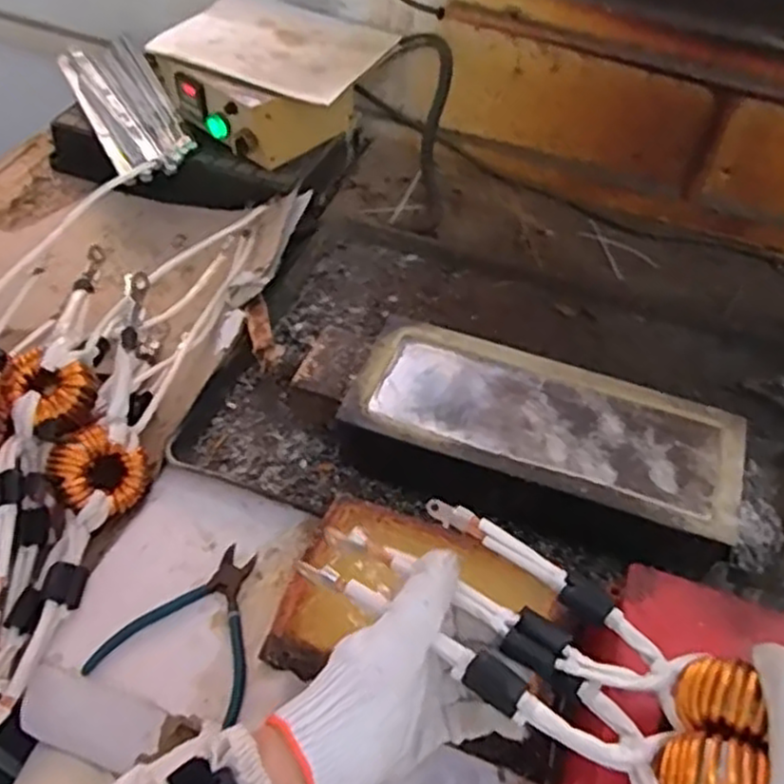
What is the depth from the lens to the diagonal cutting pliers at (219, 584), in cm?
58.6
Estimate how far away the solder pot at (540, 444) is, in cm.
67.8
